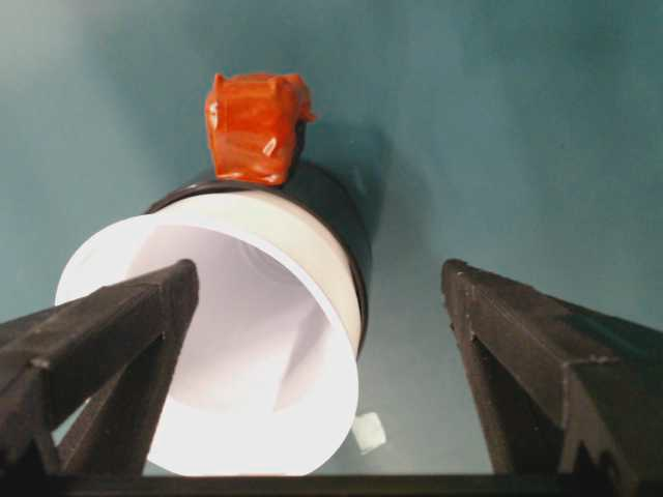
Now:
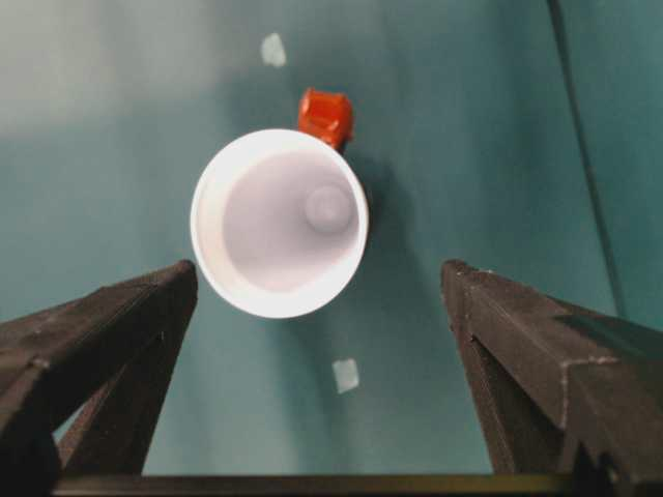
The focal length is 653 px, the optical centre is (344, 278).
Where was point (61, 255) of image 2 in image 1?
out of view
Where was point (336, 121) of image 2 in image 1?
[272, 137]
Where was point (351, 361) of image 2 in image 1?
[374, 416]
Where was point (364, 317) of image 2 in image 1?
[379, 356]
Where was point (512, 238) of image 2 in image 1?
[589, 215]
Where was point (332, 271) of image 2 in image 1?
[318, 362]
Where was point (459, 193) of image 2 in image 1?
[500, 157]
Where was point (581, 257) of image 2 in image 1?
out of view
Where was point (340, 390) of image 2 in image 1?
[364, 451]
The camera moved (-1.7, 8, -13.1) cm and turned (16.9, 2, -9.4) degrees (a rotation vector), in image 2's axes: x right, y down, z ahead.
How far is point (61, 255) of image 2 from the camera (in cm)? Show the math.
Same point in image 1: out of view, so can't triangulate
Estimated depth: about 36.9 cm
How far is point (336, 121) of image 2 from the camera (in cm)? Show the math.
Same point in image 1: (272, 137)
Lens distortion: small
Without the rotation = (272, 137) rotated by (-16.9, -2, 9.4) degrees = (259, 319)
Disparity in y = 319 - 121 = 198 px
Pixels from centre = 319 - 278 = 41 px
Depth = (focal length * move down - pixels from centre * move ahead) / disparity = (653 * 8 - 41 * (-13.1)) / 198 = (5224 - (-537.1)) / 198 = 5761.1 / 198 = 29.1 cm
